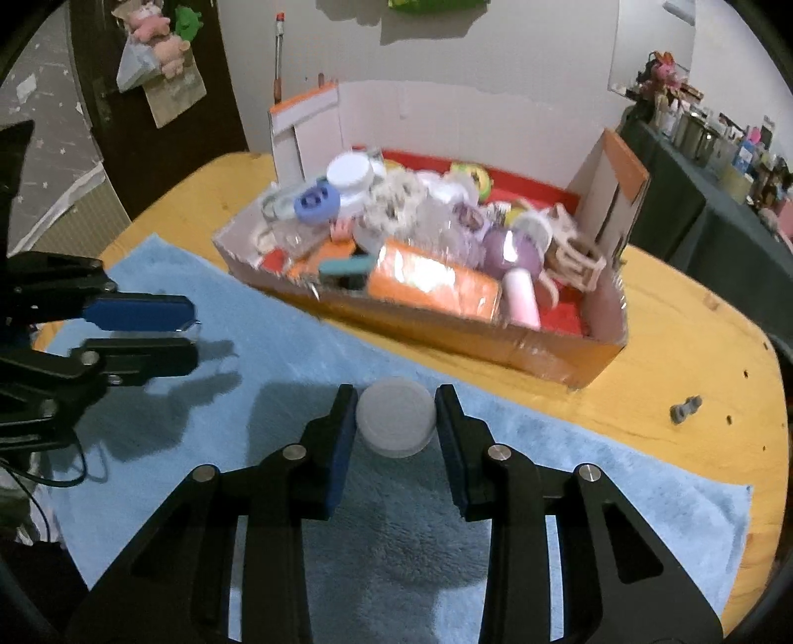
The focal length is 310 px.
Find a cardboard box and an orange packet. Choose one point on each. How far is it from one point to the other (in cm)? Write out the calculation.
Cardboard box: at (516, 135), depth ≈ 23.8 cm
Orange packet: at (406, 276), depth ≈ 15.5 cm
Difference in the image plane ≈ 18.7 cm
Depth difference = 23.8 − 15.5 = 8.3 cm
Straight-line distance = √(difference in the image plane² + depth difference²) = √(18.7² + 8.3²) = 20.5 cm
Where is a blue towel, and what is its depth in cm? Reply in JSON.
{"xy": [395, 568], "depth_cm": 10.9}
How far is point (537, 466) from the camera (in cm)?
7.3
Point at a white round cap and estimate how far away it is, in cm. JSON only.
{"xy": [395, 412], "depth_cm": 11.0}
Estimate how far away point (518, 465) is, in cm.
7.0
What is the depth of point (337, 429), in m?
0.090
